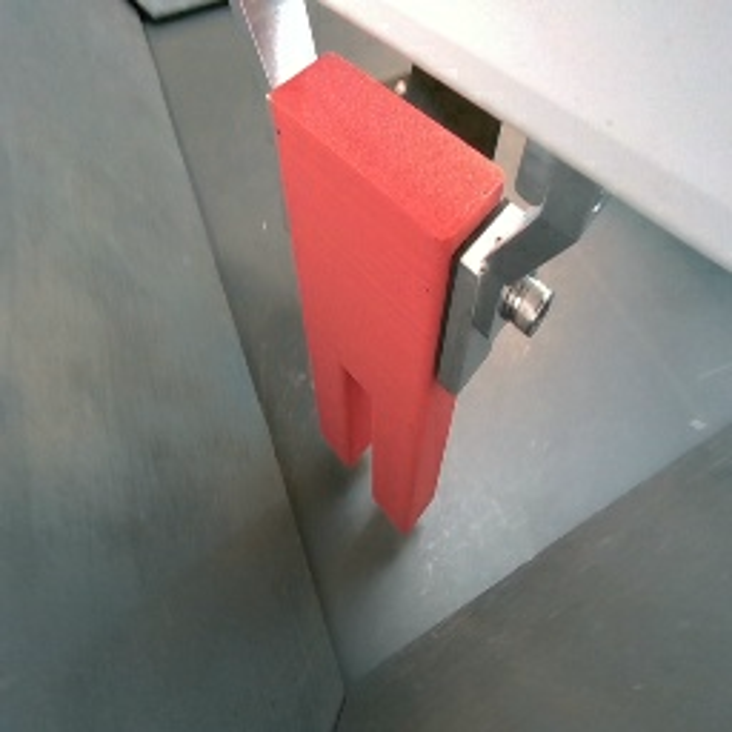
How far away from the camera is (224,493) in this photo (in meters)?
0.21

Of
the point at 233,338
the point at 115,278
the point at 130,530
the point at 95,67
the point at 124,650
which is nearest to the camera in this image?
the point at 124,650

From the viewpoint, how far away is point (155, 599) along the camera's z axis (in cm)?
16.6

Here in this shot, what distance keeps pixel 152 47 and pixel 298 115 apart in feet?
1.39

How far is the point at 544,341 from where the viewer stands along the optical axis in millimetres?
300

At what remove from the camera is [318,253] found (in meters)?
0.14

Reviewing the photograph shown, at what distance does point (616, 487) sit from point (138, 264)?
0.29 meters

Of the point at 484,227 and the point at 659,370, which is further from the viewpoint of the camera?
the point at 659,370

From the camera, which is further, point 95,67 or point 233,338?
point 95,67

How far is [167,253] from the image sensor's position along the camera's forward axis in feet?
0.92

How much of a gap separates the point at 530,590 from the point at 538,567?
1.6 centimetres

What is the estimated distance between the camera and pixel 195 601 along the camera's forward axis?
17.7 cm

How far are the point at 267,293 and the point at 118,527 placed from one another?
17.0 cm

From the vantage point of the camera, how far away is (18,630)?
13.4 cm

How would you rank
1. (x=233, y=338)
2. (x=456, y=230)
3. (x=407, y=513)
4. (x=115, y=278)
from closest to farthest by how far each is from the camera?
(x=456, y=230) < (x=407, y=513) < (x=115, y=278) < (x=233, y=338)

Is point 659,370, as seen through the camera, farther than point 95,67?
No

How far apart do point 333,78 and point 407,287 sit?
0.160ft

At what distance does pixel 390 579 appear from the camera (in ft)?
0.77

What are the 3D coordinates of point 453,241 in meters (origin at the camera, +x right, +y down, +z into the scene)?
(0.021, -0.021, 0.100)

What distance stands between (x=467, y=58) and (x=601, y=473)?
0.786ft

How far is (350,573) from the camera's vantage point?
237 mm

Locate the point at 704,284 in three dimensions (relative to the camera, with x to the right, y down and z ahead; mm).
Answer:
(253, -44, 322)

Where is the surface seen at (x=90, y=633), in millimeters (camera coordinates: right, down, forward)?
(-89, 67, 146)
